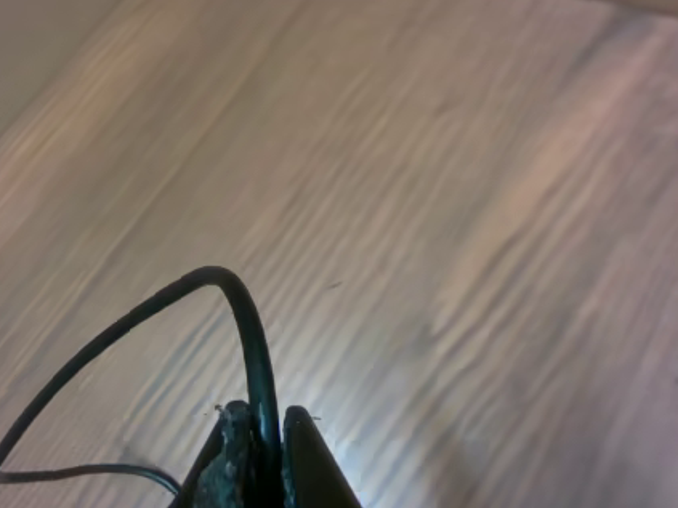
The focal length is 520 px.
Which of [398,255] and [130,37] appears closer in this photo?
[398,255]

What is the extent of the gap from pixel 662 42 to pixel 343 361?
0.28 metres

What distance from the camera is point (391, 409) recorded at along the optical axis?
0.922 ft

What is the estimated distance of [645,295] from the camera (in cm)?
28.5

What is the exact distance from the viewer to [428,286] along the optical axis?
0.996ft

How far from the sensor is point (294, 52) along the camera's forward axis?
38.6 centimetres

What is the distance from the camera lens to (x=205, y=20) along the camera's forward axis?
41.6 cm

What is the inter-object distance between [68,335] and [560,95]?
0.35m

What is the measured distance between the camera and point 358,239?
0.32 m

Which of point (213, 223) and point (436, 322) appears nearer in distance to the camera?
point (436, 322)

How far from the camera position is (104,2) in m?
0.44

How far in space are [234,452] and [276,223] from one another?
268mm

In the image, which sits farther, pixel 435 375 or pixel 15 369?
pixel 15 369

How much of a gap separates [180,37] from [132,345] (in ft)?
0.84

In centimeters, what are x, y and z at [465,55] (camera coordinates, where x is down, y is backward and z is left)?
(-13.5, -36.1, -8.5)

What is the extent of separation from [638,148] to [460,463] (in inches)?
8.07

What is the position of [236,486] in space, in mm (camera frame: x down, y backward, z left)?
(28, -63, 13)

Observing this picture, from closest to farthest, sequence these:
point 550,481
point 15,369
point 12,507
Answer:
point 550,481 < point 12,507 < point 15,369

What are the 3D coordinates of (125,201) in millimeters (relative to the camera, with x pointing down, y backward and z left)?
(-38, -358, 154)

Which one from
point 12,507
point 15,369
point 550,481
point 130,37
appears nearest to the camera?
point 550,481

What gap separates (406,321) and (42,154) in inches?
12.22

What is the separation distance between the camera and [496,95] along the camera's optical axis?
34.5cm

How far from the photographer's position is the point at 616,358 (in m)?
0.28
